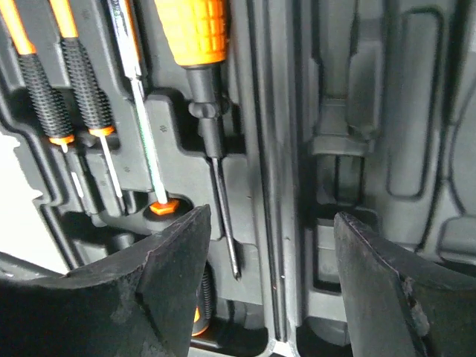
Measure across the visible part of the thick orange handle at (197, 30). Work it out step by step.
Physical size ≈ 2.3 cm
Edges: (165, 33), (225, 29)
Apparent size = √((225 − 165)² + (33 − 29)²) = 60 px
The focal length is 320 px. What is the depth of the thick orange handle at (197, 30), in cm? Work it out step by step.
Distance = focal length × physical size ÷ apparent size = 320 × 2.3 ÷ 60 = 12.3 cm
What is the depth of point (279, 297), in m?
0.178
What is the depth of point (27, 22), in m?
0.147
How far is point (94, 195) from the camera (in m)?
0.188
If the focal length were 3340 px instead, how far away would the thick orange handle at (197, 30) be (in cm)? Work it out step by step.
Distance = focal length × physical size ÷ apparent size = 3340 × 2.3 ÷ 60 = 128.0 cm
